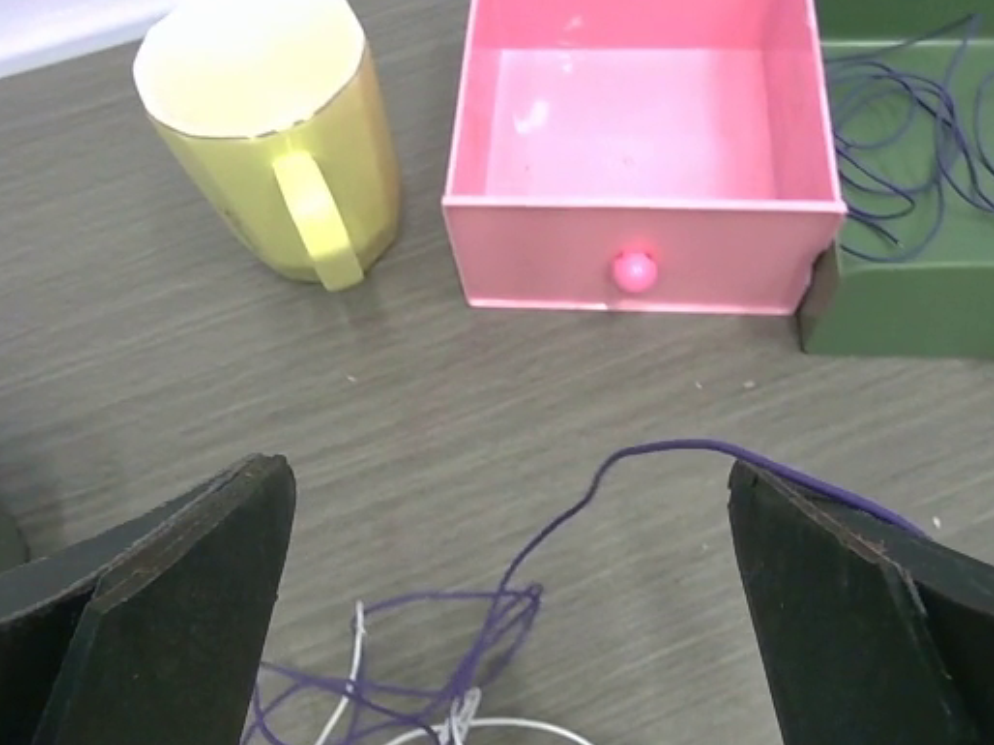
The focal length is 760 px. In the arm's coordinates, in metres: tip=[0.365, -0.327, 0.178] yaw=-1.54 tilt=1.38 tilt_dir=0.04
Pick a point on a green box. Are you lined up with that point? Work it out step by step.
Green box: at (971, 298)
Where the gripper would land if lowered vertically: (535, 636)
Gap right in the image ≈ 0.166 m
Gap up in the image ≈ 0.110 m
Image right, in the arm's axes = (cos(yaw), sin(yaw)) = (cos(-1.54), sin(-1.54)) = (0.031, -1.000)
Image up, in the arm's axes = (-sin(yaw), cos(yaw)) = (1.000, 0.031)
Move = gap right × image right + gap up × image up = 0.166 × (0.031, -1.000) + 0.110 × (1.000, 0.031) = (0.115, -0.163) m
New position = tip + move = (0.365, -0.327) + (0.115, -0.163) = (0.480, -0.490) m
Distance to move = √(0.115² + (-0.163)²) = 0.199 m
Lined up (within 0.02 m)? 0.199 ≥ 0.02, so no
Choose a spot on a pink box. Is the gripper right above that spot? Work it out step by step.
Pink box: at (644, 161)
Where the gripper would land if lowered vertically: (535, 636)
Gap right in the image ≈ 0.057 m
Gap up in the image ≈ 0.224 m
Image right, in the arm's axes = (cos(yaw), sin(yaw)) = (cos(-1.54), sin(-1.54)) = (0.031, -1.000)
Image up, in the arm's axes = (-sin(yaw), cos(yaw)) = (1.000, 0.031)
Move = gap right × image right + gap up × image up = 0.057 × (0.031, -1.000) + 0.224 × (1.000, 0.031) = (0.226, -0.050) m
New position = tip + move = (0.365, -0.327) + (0.226, -0.050) = (0.591, -0.377) m
Distance to move = √(0.226² + (-0.050)²) = 0.231 m
Lined up (within 0.02 m)? 0.231 ≥ 0.02, so no
